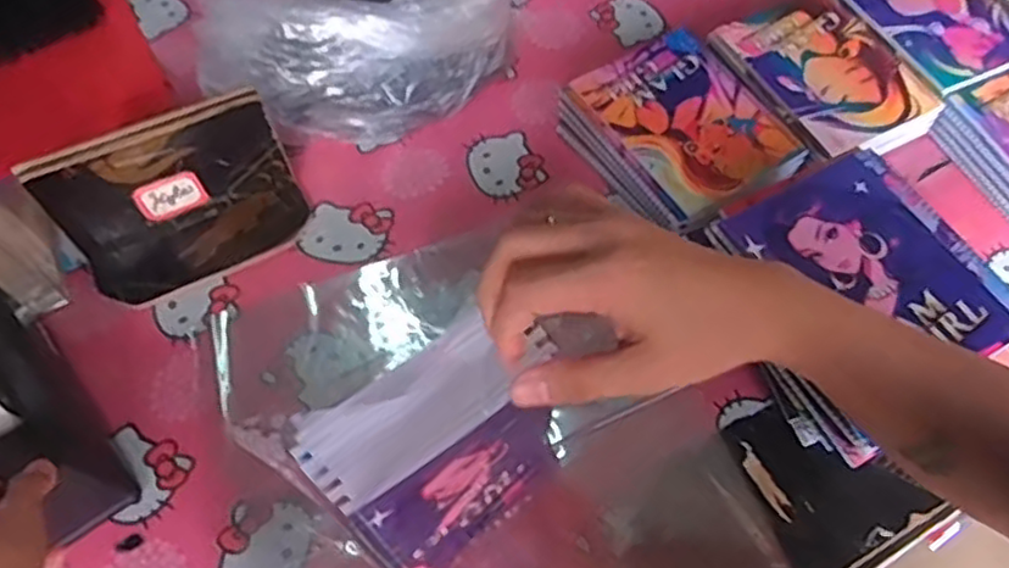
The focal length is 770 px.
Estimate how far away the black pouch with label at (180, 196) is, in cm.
68.1
